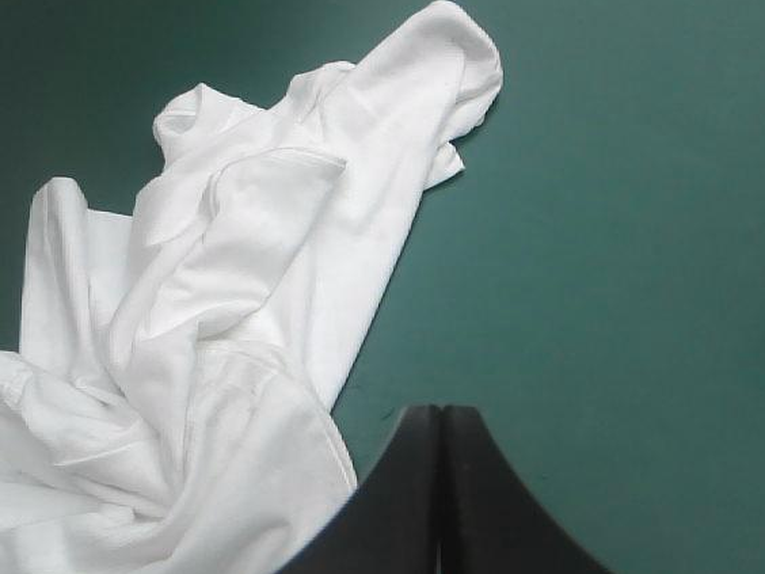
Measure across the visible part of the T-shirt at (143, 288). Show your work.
Physical size ≈ 19.9 cm
Opposite edges: (26, 246), (351, 364)
Size in pixels = √((351 − 26)² + (364 − 246)²) = 346 px
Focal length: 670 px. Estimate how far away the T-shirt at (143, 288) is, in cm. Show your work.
Depth = focal length × physical size / size in pixels = 670 × 19.9 / 346 = 38.5 cm
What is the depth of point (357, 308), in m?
0.376
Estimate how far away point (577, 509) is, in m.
0.348
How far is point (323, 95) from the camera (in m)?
0.426
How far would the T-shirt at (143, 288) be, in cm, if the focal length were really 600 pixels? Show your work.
Depth = focal length × physical size / size in pixels = 600 × 19.9 / 346 = 34.5 cm
